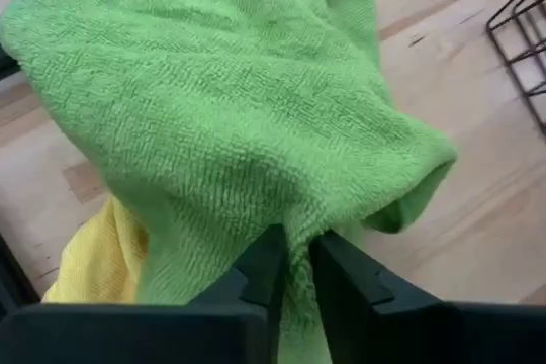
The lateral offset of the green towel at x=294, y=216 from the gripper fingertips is 0.003 m left.
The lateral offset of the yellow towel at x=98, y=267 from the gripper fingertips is 0.107 m left.
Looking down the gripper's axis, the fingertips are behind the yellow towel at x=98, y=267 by 0.058 m.
